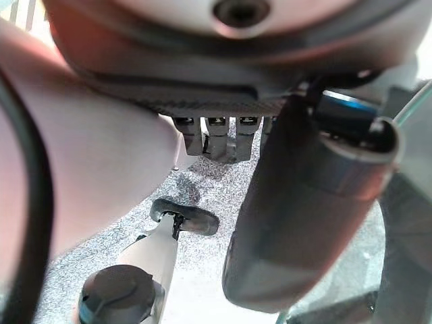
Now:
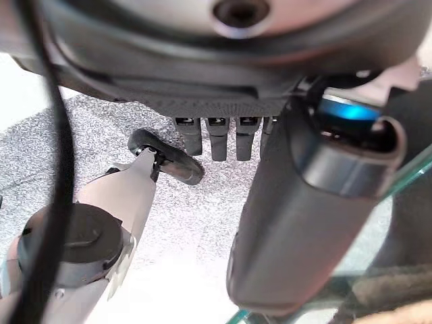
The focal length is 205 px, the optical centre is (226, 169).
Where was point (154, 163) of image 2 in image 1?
[174, 224]
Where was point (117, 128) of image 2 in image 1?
[139, 204]
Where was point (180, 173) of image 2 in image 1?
[199, 228]
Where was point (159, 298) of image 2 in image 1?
out of view
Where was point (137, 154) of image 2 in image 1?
[159, 221]
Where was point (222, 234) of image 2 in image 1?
hidden
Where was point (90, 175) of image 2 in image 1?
[123, 250]
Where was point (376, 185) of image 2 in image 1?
on the gripper
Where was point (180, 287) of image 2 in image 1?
out of view
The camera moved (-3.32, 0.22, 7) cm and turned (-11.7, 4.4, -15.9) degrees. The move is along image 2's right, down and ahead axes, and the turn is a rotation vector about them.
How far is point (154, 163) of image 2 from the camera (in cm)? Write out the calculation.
Same point in image 1: (174, 224)
Lens distortion: small
With the camera's turn undone = (174, 224) rotated by (11.7, -4.4, 15.9) degrees = (151, 164)
Disparity in x = 151 − 154 = -3 px, too small to triangulate
Estimated depth ≈ 47.1 cm
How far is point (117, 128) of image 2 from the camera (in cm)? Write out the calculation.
Same point in image 1: (139, 204)
Lens distortion: small
With the camera's turn undone = (139, 204) rotated by (11.7, -4.4, 15.9) degrees = (119, 135)
Disparity in y = 135 − 128 = 7 px, too small to triangulate
Estimated depth ≈ 52.9 cm
